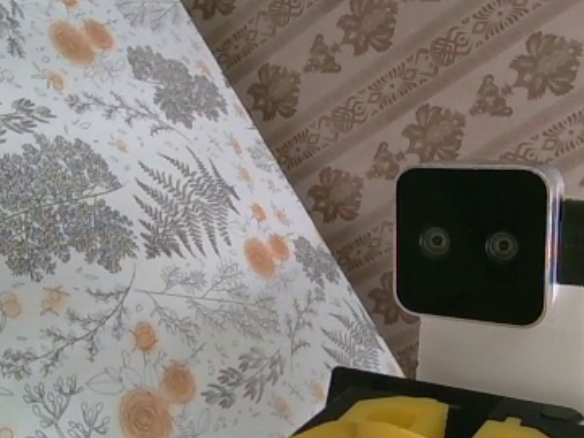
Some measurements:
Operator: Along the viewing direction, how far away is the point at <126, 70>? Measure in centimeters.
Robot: 56.5 cm
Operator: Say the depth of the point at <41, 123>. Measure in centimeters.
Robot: 45.0 cm
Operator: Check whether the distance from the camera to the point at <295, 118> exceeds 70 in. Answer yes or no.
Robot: No
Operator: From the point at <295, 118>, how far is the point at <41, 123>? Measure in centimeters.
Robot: 34.4 cm
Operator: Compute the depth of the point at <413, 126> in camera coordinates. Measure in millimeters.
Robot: 685 mm
